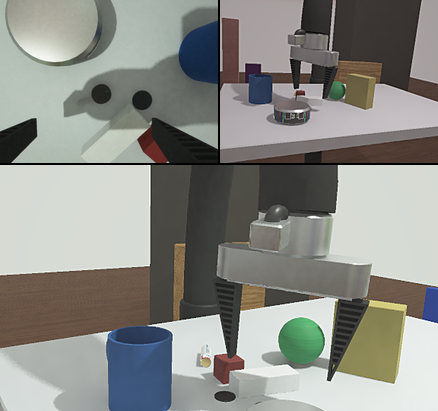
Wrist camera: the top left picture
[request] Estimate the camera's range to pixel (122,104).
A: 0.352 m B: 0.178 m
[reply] B
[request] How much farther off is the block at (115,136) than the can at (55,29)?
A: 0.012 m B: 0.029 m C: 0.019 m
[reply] B
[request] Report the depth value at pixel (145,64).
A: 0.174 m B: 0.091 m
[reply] A
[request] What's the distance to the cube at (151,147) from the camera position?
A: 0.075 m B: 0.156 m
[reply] B
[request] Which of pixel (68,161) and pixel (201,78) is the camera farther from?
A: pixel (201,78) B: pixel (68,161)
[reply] B
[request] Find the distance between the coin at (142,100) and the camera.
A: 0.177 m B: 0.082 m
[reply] A
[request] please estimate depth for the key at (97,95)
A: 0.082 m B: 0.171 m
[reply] B
